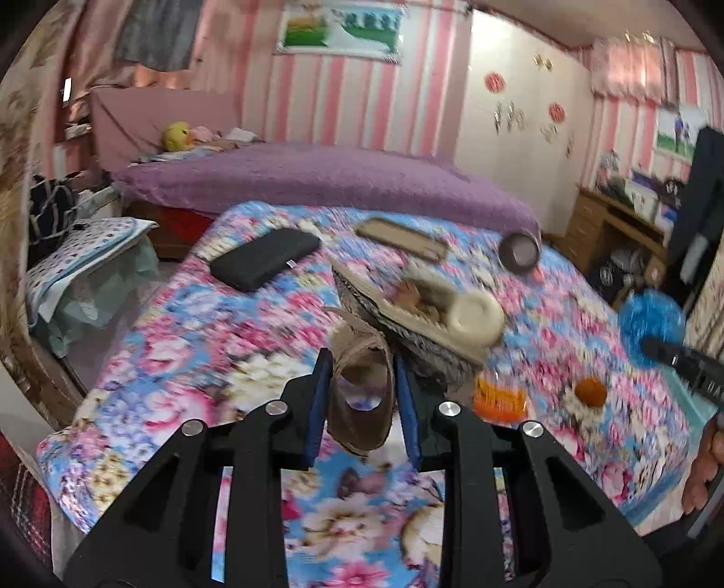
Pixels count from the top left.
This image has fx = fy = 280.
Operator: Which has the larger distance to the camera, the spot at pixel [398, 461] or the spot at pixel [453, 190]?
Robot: The spot at pixel [453, 190]
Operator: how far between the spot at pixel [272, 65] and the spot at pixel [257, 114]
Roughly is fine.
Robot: 58 centimetres
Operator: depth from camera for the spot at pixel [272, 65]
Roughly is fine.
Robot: 209 centimetres
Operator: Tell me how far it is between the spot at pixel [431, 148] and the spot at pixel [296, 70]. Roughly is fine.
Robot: 167 centimetres
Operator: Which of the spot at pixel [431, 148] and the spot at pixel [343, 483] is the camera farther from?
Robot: The spot at pixel [431, 148]
